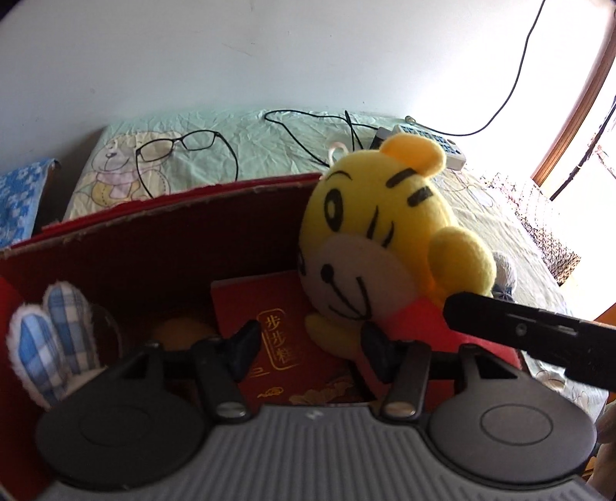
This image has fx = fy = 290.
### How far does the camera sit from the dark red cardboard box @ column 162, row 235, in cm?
15.3

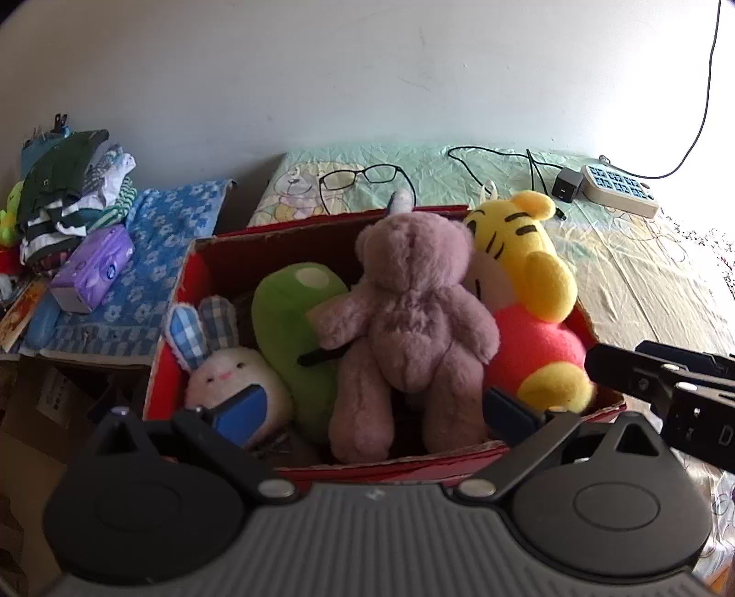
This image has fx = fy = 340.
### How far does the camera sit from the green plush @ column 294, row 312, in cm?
21.3

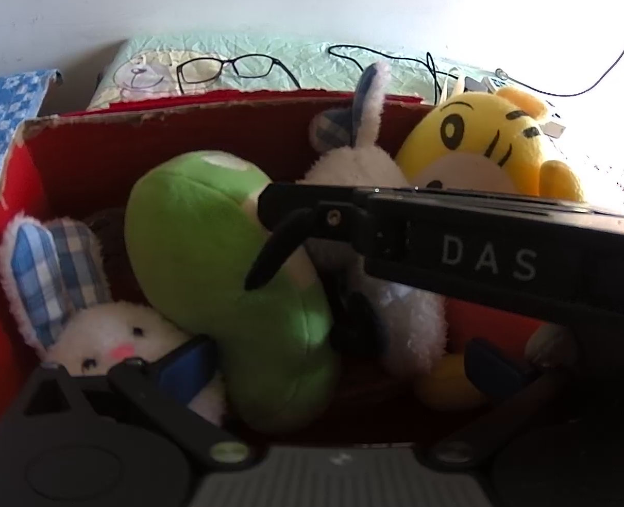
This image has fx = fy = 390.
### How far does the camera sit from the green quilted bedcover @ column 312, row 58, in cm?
51.9

